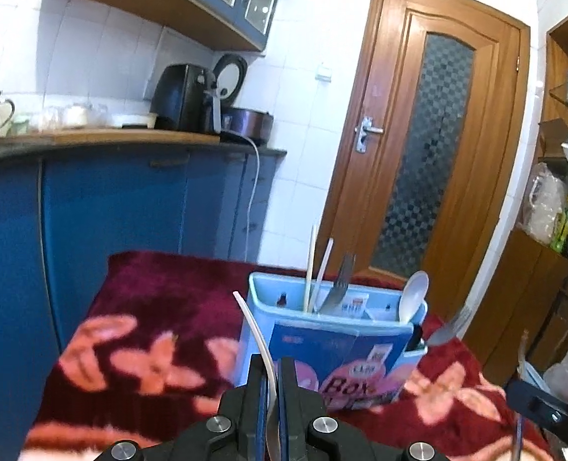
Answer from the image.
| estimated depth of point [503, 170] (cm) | 121 |
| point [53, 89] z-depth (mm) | 733 |
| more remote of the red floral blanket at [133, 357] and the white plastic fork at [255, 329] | red floral blanket |
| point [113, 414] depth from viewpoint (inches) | 8 |
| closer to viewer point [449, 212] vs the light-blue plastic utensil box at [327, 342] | light-blue plastic utensil box at [327, 342] |
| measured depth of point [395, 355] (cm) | 24 |
